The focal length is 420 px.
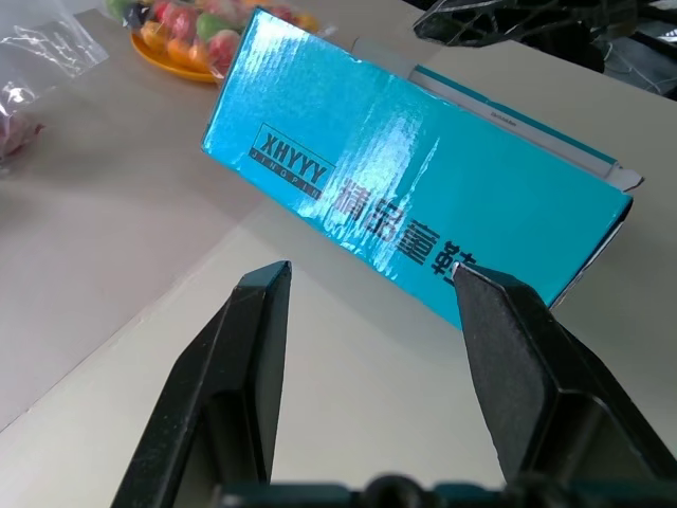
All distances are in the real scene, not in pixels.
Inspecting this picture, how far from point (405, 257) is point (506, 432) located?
14.9cm

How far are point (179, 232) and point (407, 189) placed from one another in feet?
0.596

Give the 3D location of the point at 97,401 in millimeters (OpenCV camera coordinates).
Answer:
(-132, 80, 227)

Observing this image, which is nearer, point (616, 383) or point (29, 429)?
point (616, 383)

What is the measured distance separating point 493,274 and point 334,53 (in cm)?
17.6

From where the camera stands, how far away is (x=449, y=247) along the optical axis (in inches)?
8.22

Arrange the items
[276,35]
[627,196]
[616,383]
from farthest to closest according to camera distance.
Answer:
[276,35], [627,196], [616,383]

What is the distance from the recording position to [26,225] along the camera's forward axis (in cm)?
30.4

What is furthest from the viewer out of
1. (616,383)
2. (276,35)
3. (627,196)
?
(276,35)

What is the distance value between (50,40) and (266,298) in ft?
1.063

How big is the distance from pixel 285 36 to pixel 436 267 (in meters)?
0.153

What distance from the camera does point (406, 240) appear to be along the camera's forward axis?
0.217 metres

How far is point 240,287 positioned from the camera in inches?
3.08

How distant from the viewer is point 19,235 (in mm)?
297

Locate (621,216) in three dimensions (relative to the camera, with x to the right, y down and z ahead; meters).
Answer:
(0.126, -0.017, 0.183)

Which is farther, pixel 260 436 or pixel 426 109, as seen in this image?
pixel 426 109

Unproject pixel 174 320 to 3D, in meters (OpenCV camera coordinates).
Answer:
(-0.104, 0.041, 0.265)

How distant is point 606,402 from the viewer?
6.1cm

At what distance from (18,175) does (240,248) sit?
0.656 feet

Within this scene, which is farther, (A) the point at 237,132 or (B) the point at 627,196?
(A) the point at 237,132

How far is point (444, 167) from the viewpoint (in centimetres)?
20.7

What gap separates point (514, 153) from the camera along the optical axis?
0.637 feet

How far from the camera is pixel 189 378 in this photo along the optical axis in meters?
0.063
